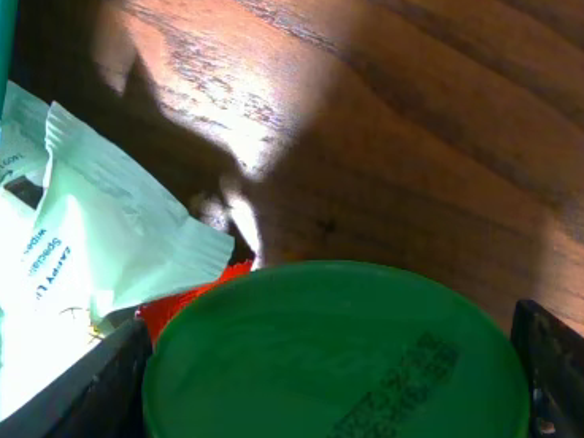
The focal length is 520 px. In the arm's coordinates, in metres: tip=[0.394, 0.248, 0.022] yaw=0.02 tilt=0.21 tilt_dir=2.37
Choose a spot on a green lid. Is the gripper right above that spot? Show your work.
Green lid: pixel (330, 359)
Where the gripper would land: (319, 356)
Offset right in the image ≈ 0.004 m
Offset up in the image ≈ 0.006 m
Image right, in the arm's axes = (cos(yaw), sin(yaw)) = (cos(0.02), sin(0.02)) = (1.000, 0.020)
Image up, in the arm's axes = (-sin(yaw), cos(yaw)) = (-0.020, 1.000)
Move = offset right × image right + offset up × image up = 0.004 × (1.000, 0.020) + 0.006 × (-0.020, 1.000) = (0.004, 0.006) m
Target = tip + move = (0.394, 0.248) + (0.004, 0.006) = (0.398, 0.254) m
Distance to move = √(0.004² + 0.006²) = 0.007 m
Lined up (within 0.02 m)? 0.007 < 0.02, so yes
